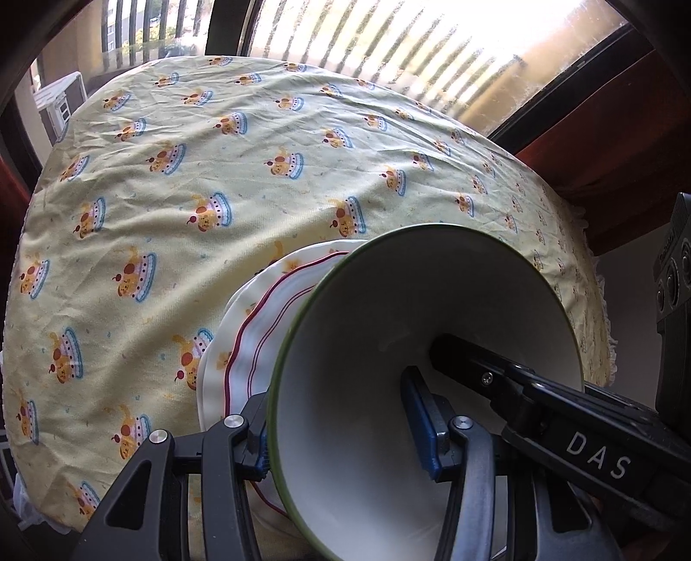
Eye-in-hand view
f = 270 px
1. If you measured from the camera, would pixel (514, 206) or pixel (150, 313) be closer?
pixel (150, 313)
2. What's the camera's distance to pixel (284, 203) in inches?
~8.1 inches
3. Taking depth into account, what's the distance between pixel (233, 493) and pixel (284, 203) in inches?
~8.1 inches
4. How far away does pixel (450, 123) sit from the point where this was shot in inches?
~15.2 inches
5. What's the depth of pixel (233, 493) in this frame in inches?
~1.9 inches
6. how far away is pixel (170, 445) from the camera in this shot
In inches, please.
~2.4 inches
